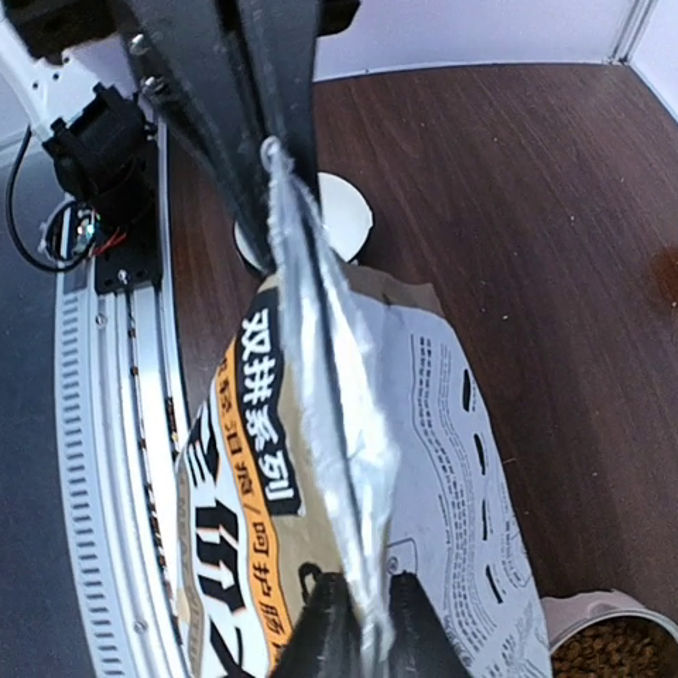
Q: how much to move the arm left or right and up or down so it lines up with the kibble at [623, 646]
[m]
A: Right 0.189 metres, down 0.225 metres
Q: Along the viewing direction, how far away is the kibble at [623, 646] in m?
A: Around 0.262 metres
